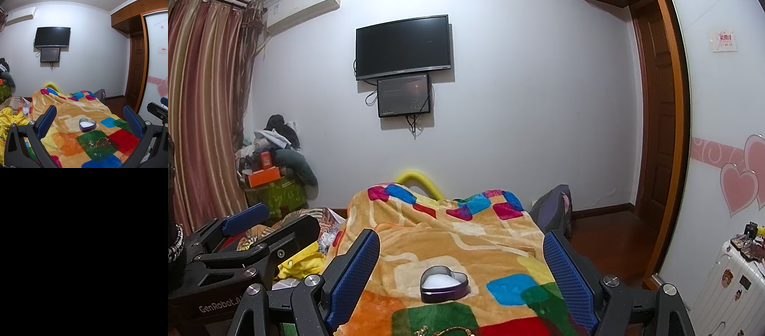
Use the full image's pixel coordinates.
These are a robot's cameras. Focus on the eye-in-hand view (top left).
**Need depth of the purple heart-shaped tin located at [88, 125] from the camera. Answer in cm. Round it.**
approximately 41 centimeters

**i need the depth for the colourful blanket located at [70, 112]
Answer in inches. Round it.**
approximately 21 inches

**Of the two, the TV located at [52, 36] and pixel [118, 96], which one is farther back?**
pixel [118, 96]

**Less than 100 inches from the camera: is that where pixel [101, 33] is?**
yes

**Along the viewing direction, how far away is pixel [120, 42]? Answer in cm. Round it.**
approximately 183 centimeters

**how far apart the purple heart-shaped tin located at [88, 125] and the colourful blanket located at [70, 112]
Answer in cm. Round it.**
approximately 17 centimeters

